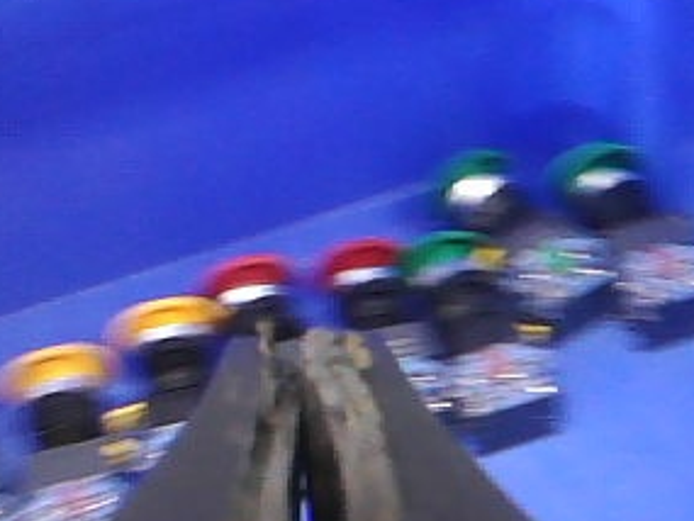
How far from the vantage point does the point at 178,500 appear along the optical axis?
83 mm

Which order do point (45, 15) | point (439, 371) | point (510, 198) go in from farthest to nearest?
point (510, 198), point (439, 371), point (45, 15)

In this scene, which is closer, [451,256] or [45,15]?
[45,15]

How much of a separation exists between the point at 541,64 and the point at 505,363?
0.129 metres

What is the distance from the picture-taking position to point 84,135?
41.5cm

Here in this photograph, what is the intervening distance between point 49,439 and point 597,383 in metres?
0.191

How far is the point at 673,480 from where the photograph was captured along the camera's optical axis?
0.410 metres

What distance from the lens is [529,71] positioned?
0.471 metres

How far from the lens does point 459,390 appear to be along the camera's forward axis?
408mm

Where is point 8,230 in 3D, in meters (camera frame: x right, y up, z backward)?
(-0.123, 0.011, -0.431)

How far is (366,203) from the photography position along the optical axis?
486 mm

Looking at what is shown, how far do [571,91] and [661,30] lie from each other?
53mm

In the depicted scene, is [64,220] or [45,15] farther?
[64,220]

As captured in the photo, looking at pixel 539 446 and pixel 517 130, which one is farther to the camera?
pixel 517 130

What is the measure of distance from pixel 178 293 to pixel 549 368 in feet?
0.475

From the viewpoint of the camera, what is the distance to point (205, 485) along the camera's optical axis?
85 millimetres

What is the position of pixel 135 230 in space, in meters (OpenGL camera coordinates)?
(-0.080, 0.011, -0.453)

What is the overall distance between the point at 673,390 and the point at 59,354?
0.702 ft

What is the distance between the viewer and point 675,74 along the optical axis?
17.52 inches

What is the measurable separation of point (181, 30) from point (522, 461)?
18.6cm

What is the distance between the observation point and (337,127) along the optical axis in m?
0.455

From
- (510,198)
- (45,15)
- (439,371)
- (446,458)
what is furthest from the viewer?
(510,198)

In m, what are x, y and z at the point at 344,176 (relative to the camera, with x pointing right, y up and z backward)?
(-0.001, 0.033, -0.474)
